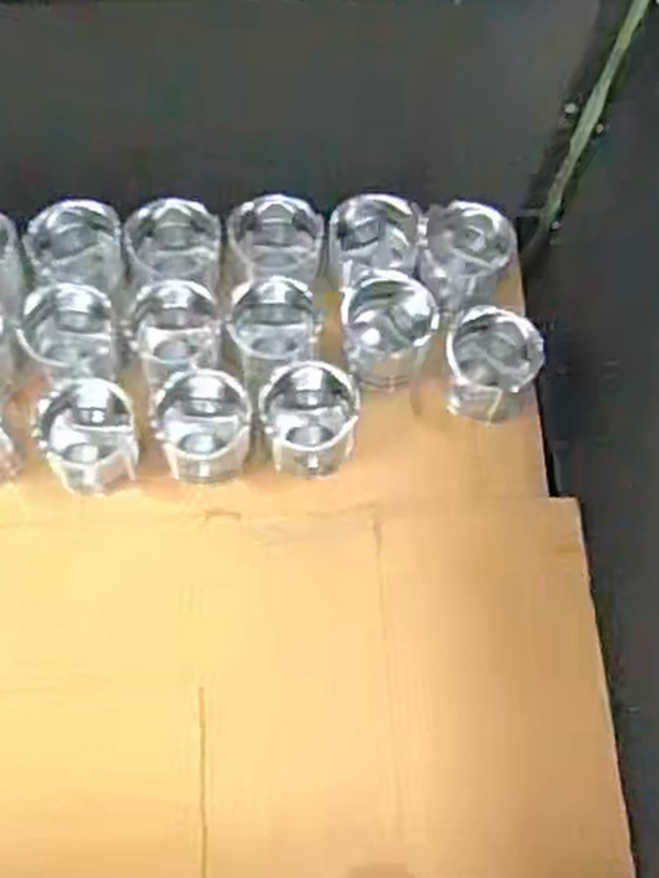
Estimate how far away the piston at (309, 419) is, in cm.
95.7
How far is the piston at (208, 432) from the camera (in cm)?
95.3
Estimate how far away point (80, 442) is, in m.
0.910
